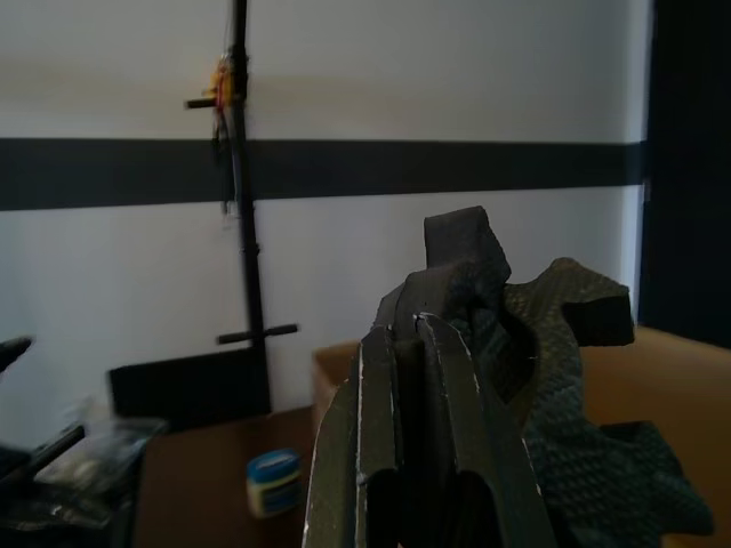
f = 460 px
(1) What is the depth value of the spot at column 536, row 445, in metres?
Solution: 0.09 m
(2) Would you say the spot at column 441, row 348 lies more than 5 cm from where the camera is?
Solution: yes
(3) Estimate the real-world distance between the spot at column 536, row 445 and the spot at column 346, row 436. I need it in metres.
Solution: 0.04 m
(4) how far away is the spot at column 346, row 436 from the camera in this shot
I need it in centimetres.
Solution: 7 cm
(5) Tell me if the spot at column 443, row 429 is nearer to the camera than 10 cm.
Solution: yes
